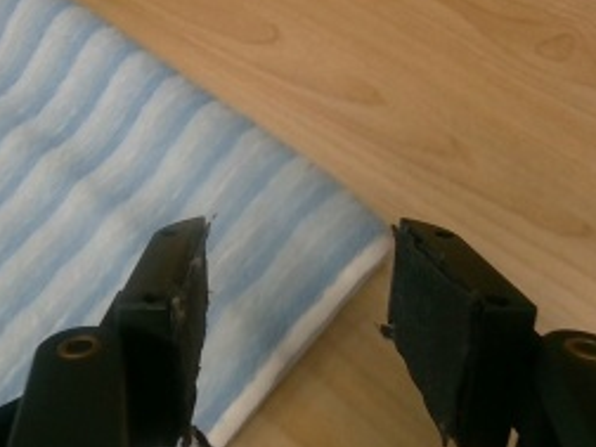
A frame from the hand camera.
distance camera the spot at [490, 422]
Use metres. 0.078 metres
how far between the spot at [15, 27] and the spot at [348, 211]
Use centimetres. 16.6 centimetres
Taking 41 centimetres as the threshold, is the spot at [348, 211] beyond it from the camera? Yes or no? no
